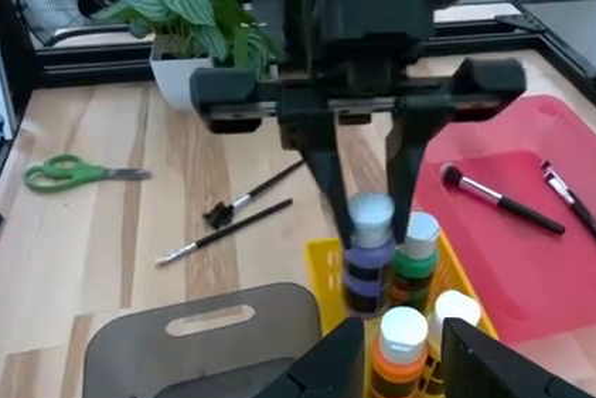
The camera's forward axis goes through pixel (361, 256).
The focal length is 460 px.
1. vector from the fingertips to the handle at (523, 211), camera axes (x forward, y left, z up), in inches?
(14.0, -6.0, 2.5)
